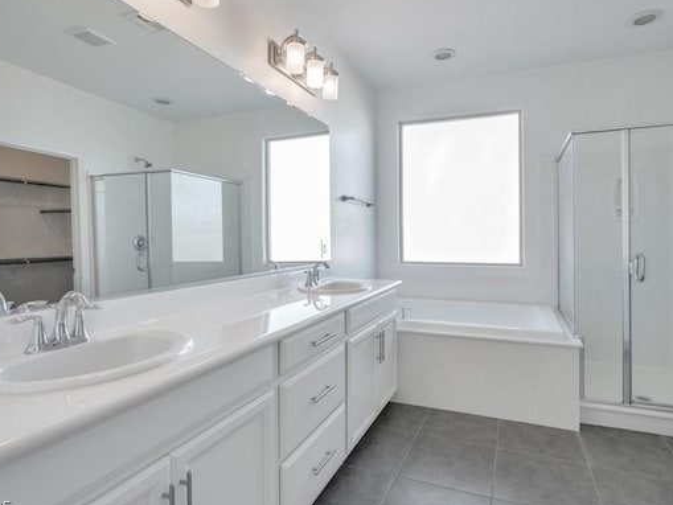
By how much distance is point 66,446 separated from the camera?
2.23ft

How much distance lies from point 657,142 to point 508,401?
7.08 feet

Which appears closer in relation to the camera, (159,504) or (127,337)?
(159,504)

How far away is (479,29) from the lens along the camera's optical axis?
2537 millimetres

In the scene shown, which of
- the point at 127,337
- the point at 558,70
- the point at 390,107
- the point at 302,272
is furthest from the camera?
the point at 390,107

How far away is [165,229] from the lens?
5.02ft

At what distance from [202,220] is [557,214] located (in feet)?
9.31

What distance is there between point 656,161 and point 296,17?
2.74 meters

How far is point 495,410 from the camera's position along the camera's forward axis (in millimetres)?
2384

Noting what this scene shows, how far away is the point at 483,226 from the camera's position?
3.44 meters

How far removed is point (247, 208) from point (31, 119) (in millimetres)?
965

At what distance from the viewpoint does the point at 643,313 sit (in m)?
2.68

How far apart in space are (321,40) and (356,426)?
8.06ft

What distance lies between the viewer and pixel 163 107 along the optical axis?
1533mm

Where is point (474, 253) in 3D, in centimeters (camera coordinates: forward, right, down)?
(348, 130, 0)

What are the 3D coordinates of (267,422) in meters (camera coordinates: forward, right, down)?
(1.22, -0.21, 0.53)

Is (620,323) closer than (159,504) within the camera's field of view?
No

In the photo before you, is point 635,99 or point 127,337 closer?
point 127,337

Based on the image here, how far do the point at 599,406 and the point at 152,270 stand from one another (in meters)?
2.57

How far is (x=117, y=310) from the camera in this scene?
51.7 inches

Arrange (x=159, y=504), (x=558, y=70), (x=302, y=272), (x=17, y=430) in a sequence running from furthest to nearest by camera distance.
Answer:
(x=558, y=70) → (x=302, y=272) → (x=159, y=504) → (x=17, y=430)

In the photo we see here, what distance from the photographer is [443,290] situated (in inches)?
139

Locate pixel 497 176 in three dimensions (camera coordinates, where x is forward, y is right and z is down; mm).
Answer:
(3363, 1483, -698)
